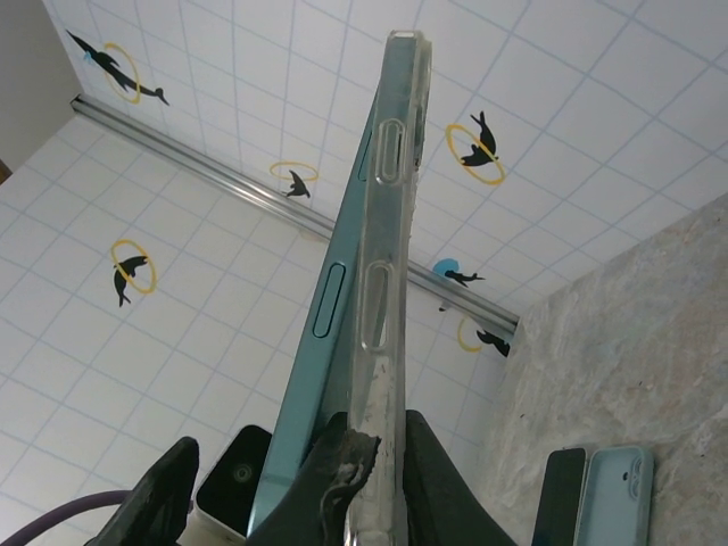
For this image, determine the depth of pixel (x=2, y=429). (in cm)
about 64.7 cm
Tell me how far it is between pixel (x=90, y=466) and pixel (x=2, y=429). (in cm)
about 13.7 cm
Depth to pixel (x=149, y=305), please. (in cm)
about 75.7 cm
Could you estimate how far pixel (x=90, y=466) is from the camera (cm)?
about 65.3 cm
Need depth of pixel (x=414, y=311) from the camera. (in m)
about 0.861 m
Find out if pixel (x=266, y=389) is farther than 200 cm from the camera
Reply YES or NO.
NO
